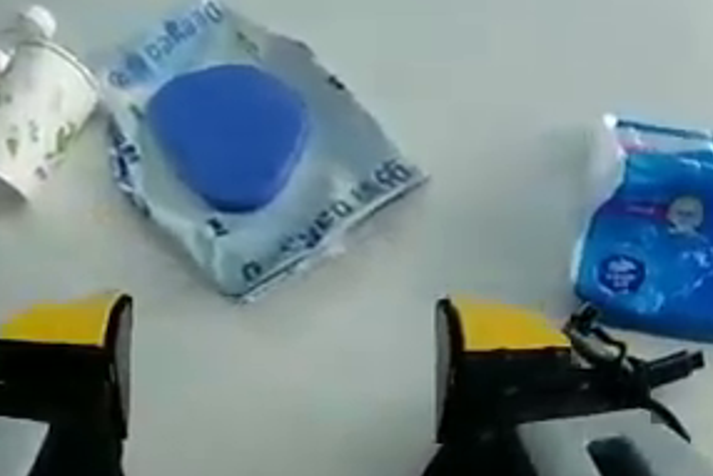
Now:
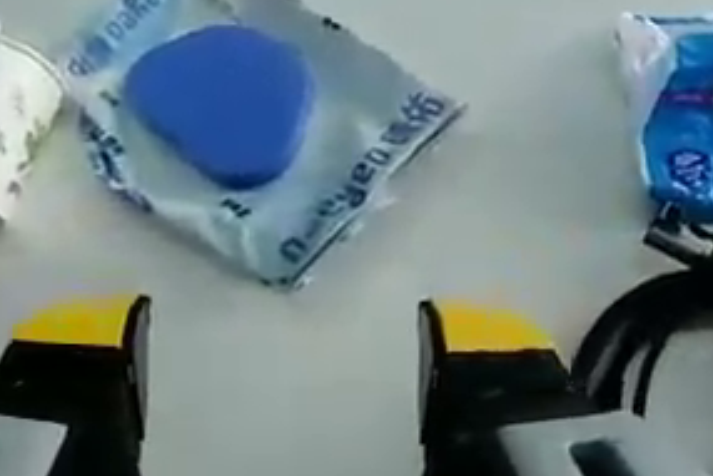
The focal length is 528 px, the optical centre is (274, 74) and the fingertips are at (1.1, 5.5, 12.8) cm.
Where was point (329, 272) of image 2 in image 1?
[278, 298]
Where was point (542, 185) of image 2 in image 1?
[479, 262]
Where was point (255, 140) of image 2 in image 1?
[246, 174]
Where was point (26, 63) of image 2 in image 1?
[68, 69]
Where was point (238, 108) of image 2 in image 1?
[239, 142]
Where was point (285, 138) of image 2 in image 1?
[271, 176]
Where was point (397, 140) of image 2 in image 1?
[362, 197]
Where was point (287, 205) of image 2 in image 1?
[258, 234]
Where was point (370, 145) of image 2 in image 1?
[338, 197]
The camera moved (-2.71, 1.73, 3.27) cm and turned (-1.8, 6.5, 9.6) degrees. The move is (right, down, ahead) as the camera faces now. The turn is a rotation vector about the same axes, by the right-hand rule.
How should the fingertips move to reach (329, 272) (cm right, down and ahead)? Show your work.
In image 1: (278, 298)
Lens distortion: large, but it has little effect on this depth
Corrected for the turn = (278, 298) rotated by (1.8, -6.5, -9.6) degrees = (254, 280)
Disparity in x = 254 − 329 = -75 px
Pixels from centre = 254 − 274 = -20 px
Depth = (focal length × move right − pixels from centre × move ahead) / disparity = (528 × (-2.71) − (-20) × 3.27) / (-75) = (-1430.88 − (-65.4)) / (-75) = -1365.48 / (-75) = 18.2 cm
Right of the camera ≈ 2.0 cm
Down from the camera ≈ 7.2 cm
From the fingertips = (right, down, depth) − fingertips = (2.0, 7.2, 18.2) − (1.1, 5.5, 12.8) = (0.9, 1.7, 5.4) cm
Between the fingers? no
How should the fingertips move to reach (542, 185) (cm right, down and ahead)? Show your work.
In image 1: (479, 262)
Lens distortion: large, but it has little effect on this depth
Corrected for the turn = (479, 262) rotated by (1.8, -6.5, -9.6) degrees = (437, 207)
Disparity in x = 437 − 542 = -105 px
Pixels from centre = 437 − 274 = 163 px
Depth = (focal length × move right − pixels from centre × move ahead) / disparity = (528 × (-2.71) − 163 × 3.27) / (-105) = (-1430.88 − 533.01) / (-105) = -1963.89 / (-105) = 18.7 cm
Right of the camera ≈ 10.6 cm
Down from the camera ≈ 4.4 cm
From the fingertips = (right, down, depth) − fingertips = (10.6, 4.4, 18.7) − (1.1, 5.5, 12.8) = (9.5, -1.1, 5.9) cm
Between the fingers? no
